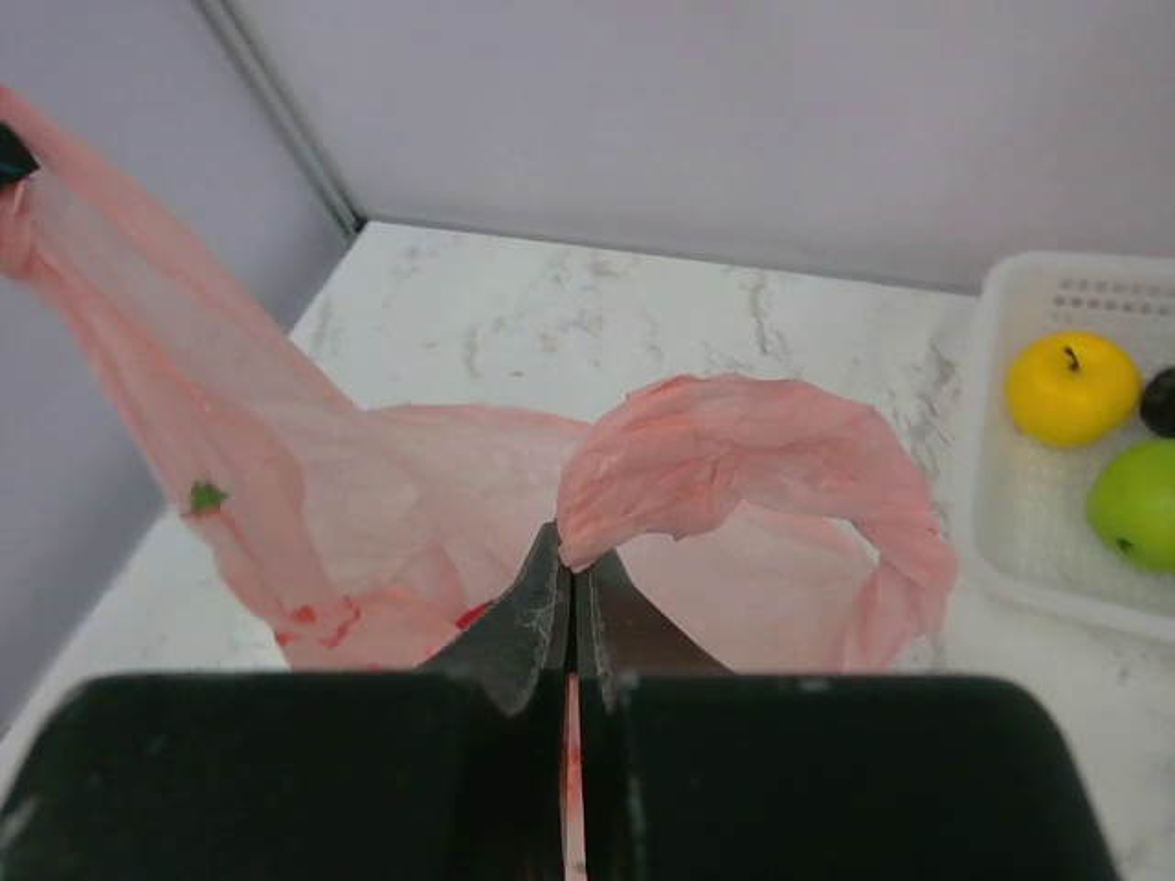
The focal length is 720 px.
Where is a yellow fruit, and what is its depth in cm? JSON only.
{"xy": [1074, 386], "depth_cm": 47.8}
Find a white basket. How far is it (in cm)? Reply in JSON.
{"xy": [1030, 546], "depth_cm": 49.4}
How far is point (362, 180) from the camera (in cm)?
83.9
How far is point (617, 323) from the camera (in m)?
0.692
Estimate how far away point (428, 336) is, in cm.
74.1
